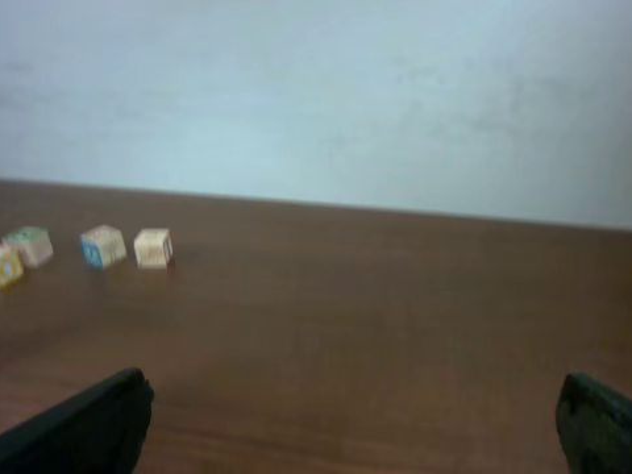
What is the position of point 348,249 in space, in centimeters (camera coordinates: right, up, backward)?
(4.0, -1.5, -51.8)

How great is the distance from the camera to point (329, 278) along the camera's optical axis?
46.4 centimetres

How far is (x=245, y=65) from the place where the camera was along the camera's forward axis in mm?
575

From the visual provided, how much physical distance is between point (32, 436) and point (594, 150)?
24.94 inches

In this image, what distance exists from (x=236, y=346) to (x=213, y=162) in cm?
35.4

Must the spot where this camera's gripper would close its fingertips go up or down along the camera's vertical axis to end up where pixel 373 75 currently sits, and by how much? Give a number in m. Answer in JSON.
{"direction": "up", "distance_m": 0.243}

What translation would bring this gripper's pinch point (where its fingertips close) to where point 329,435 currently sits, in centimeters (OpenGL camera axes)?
(0.2, -10.1, -19.7)

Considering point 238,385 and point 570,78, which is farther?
point 570,78

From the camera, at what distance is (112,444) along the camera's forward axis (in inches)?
3.33

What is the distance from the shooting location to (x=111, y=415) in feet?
0.275

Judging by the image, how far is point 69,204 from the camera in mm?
637

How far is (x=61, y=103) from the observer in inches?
25.55

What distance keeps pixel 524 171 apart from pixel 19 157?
0.762 metres

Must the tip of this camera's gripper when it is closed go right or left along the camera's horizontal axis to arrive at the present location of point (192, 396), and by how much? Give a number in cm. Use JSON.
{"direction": "left", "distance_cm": 9.8}

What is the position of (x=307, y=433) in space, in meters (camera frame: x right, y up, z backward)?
(-0.005, -0.135, -0.293)

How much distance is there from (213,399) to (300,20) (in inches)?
17.69

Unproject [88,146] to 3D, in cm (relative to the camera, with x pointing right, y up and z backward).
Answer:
(-34.2, 13.7, -67.4)

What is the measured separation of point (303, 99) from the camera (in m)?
0.579

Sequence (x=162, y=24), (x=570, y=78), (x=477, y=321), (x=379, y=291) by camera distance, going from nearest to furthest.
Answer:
(x=477, y=321) → (x=379, y=291) → (x=570, y=78) → (x=162, y=24)

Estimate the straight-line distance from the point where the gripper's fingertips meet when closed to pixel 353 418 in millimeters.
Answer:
230

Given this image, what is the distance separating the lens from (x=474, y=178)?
57.9 cm

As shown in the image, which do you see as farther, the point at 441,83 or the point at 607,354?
the point at 441,83

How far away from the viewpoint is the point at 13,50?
0.625 meters

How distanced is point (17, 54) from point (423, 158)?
584 millimetres

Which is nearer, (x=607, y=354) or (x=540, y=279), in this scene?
(x=607, y=354)

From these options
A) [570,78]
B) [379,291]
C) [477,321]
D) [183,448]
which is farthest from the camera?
[570,78]

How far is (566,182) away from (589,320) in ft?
0.781
